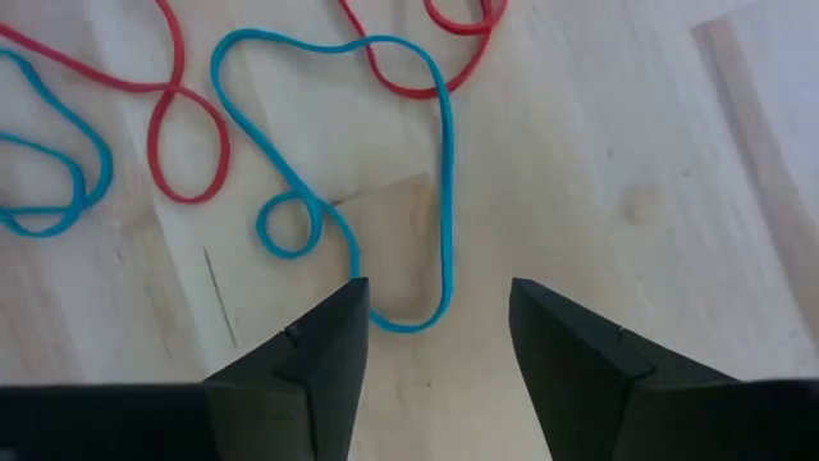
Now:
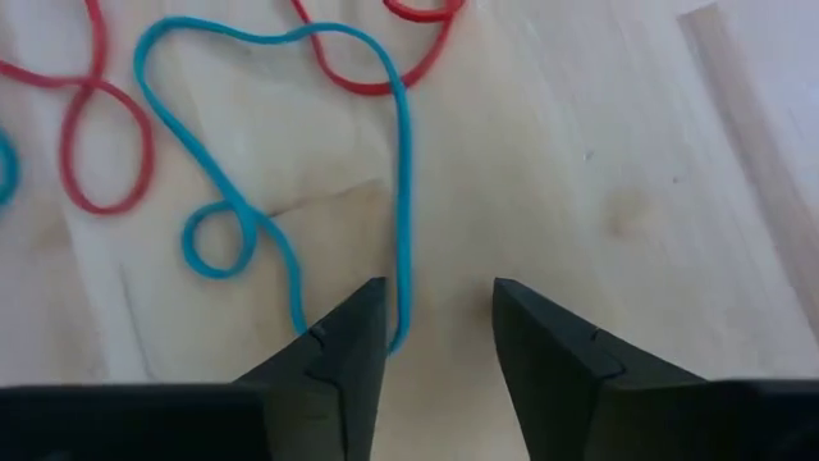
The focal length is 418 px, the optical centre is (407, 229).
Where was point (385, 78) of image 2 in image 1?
[432, 84]
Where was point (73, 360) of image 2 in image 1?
[167, 326]
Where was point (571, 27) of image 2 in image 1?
[596, 37]
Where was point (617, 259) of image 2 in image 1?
[631, 242]
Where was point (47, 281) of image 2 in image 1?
[143, 259]
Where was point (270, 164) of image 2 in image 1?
[331, 159]
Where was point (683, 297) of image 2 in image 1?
[688, 275]
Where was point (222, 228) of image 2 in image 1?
[290, 215]
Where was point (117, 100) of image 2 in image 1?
[195, 103]
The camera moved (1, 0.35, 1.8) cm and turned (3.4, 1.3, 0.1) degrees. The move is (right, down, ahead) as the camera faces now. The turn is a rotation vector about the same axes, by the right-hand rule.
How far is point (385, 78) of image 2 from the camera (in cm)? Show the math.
In image 1: (432, 84)
Lens distortion: small
With the camera's turn undone = (432, 84) rotated by (-3.4, -1.3, -0.1) degrees = (422, 111)
Disparity in x = 422 - 385 = 37 px
Pixels from centre = 422 - 407 = 15 px
Depth = (focal length * move right - pixels from centre * move ahead) / disparity = (418 * 1 - 15 * 1.8) / 37 = (418 - 27) / 37 = 391 / 37 = 10.6 cm
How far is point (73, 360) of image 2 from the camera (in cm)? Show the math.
In image 1: (167, 326)
Lens distortion: small
With the camera's turn undone = (167, 326) rotated by (-3.4, -1.3, -0.1) degrees = (150, 354)
Disparity in x = 150 - 73 = 77 px
Pixels from centre = 150 - 407 = -257 px
Depth = (focal length * move right - pixels from centre * move ahead) / disparity = (418 * 1 - (-257) * 1.8) / 77 = (418 - (-462.6)) / 77 = 880.6 / 77 = 11.4 cm
